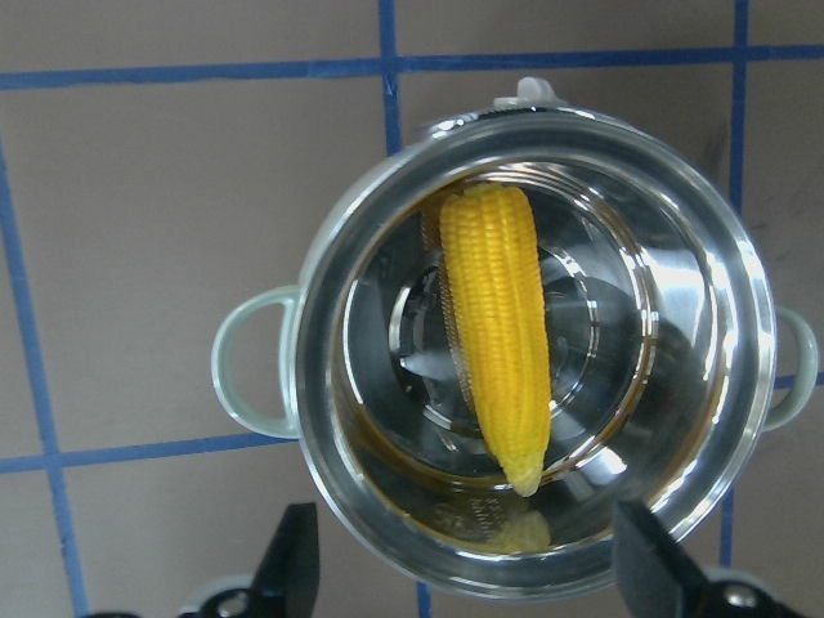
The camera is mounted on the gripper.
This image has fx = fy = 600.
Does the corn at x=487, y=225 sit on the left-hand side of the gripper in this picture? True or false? False
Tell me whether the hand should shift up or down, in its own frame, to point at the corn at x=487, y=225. To aim directly at the corn at x=487, y=225, the end effector must shift, in its own frame, up.
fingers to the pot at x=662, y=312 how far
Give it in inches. The distance from the fingertips to the pot at x=662, y=312 is 9.3in.
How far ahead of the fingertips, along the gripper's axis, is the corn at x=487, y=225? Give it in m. Measured along the approach axis, the fingertips are short of the corn at x=487, y=225 by 0.157m.
